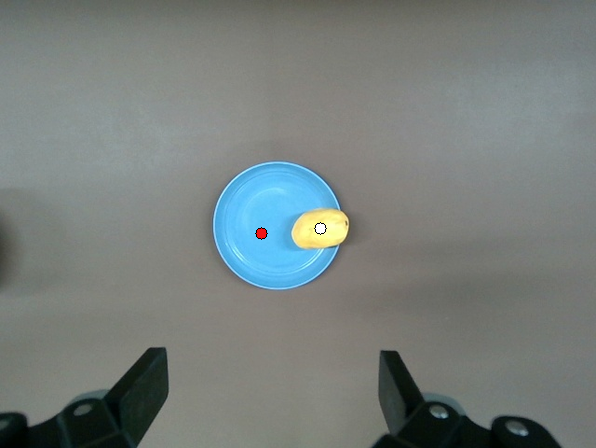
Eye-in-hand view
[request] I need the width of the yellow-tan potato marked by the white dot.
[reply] 5.9 cm
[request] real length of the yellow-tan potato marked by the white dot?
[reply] 8.4 cm
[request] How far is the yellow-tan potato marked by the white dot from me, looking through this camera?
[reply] 51.6 cm
